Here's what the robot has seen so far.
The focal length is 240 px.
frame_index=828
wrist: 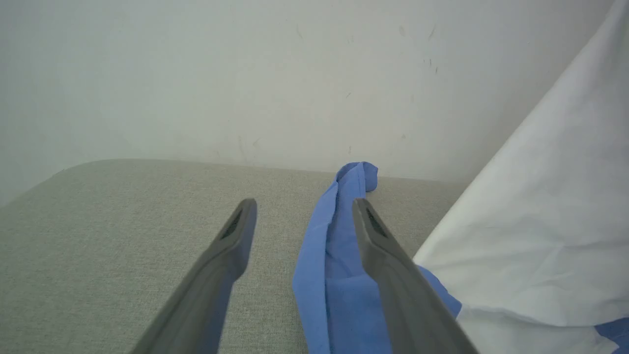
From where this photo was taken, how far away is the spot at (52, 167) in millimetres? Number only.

591

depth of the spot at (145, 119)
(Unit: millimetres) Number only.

544

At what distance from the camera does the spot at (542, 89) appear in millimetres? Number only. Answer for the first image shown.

540

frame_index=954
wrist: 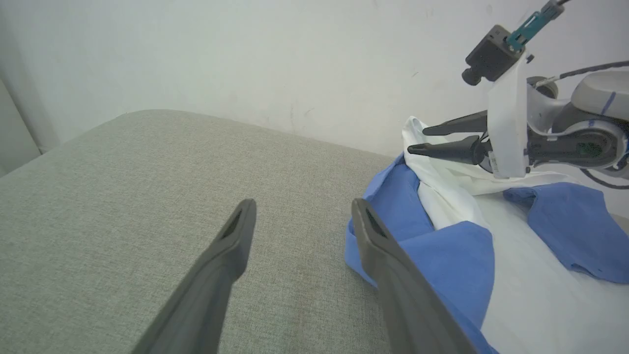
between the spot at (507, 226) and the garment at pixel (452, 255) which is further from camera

spot at (507, 226)

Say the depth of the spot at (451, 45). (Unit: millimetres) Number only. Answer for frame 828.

491

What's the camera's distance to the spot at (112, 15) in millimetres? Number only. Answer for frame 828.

439

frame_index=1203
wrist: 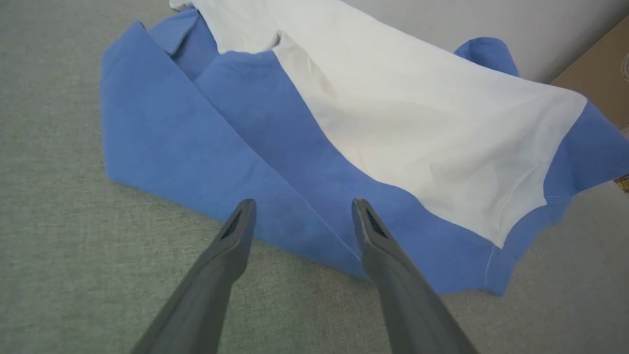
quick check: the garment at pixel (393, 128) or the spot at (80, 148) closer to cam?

spot at (80, 148)

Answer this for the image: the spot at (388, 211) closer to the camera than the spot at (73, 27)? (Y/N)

Y.

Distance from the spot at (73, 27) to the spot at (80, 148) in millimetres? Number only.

138

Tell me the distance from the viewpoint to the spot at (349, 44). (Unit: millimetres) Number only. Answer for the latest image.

241

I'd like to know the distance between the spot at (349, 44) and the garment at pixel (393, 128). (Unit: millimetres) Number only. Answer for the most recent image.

108

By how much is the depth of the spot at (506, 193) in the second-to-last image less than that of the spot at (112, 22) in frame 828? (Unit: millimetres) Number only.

96

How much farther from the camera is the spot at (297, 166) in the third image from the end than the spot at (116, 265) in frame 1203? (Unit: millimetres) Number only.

519

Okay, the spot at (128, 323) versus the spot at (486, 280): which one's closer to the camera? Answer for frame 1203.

spot at (128, 323)

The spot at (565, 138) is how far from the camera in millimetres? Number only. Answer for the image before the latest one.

184

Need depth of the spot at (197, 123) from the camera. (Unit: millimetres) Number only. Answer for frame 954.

415

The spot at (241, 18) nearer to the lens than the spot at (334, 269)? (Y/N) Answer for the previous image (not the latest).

N.

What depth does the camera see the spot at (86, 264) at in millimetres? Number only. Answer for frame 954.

181

